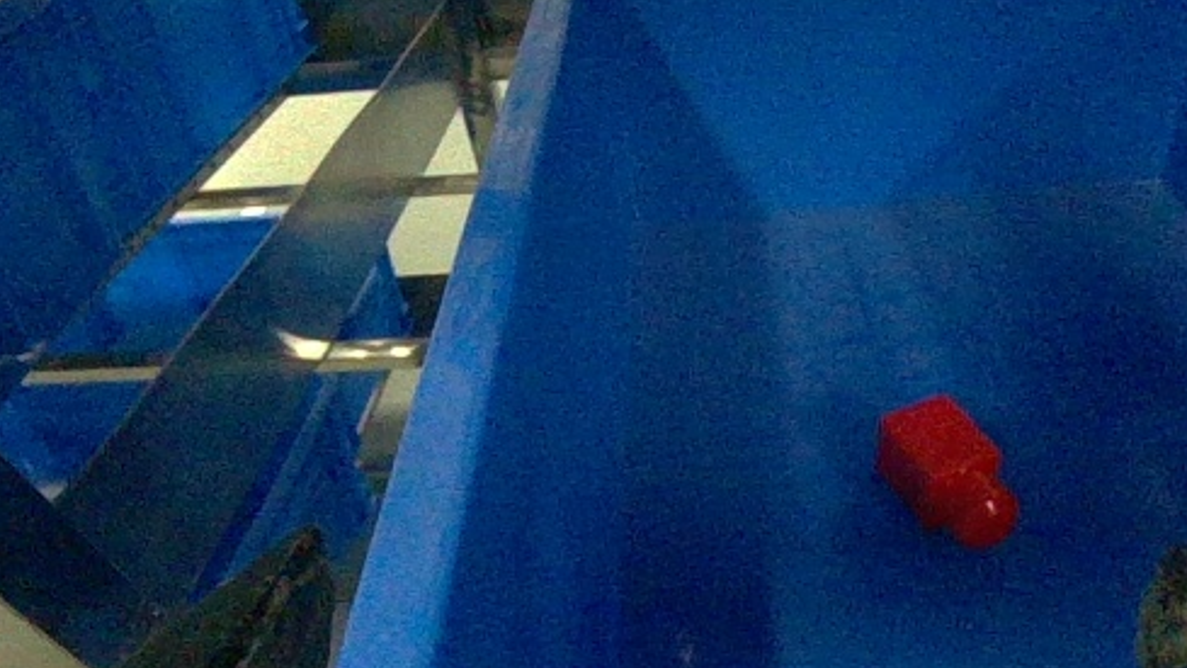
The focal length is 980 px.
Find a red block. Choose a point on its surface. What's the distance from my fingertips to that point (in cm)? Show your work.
Where the fingertips would meet: pixel (734, 567), depth ≈ 10.1 cm
Red block: pixel (940, 462), depth ≈ 36.6 cm
Ahead = object depth - fingertip depth = 36.6 - 10.1 = 26.5 cm
Right of the fingertips ≈ 10.1 cm
Down from the fingertips ≈ 2.1 cm
Distance = √(ahead² + right² + down²) = √(26.5² + 10.1² + 2.1²) = 28.4 cm
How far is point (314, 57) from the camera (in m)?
1.008
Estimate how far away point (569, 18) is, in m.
0.415
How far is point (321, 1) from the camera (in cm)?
98.3
